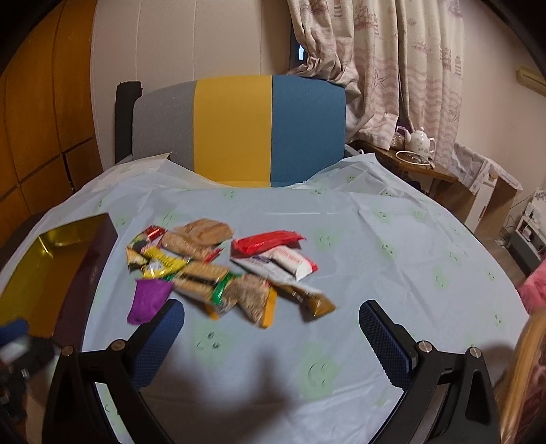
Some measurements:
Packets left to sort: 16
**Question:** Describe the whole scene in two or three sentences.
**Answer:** A table draped in a light floral cloth holds a heap of assorted packets, with a dark brown open container at the left and black gripper fingers in the foreground. Behind it stands a padded panel in grey, yellow and blue, with wooden panels to the left and patterned curtains to the right. A white teapot sits on a small wooden surface near the curtains.

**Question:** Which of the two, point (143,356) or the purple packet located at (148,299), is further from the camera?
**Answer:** purple packet located at (148,299)

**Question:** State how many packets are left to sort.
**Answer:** 16 packets

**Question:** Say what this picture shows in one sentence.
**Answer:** A robot's dark gripper reaches over a table covered with a pale floral cloth, where a pile of colourful snack packets lies near a brown bin.

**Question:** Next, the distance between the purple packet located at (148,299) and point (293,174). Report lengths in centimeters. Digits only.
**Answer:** 90.8

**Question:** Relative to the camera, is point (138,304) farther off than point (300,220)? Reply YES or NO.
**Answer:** NO.

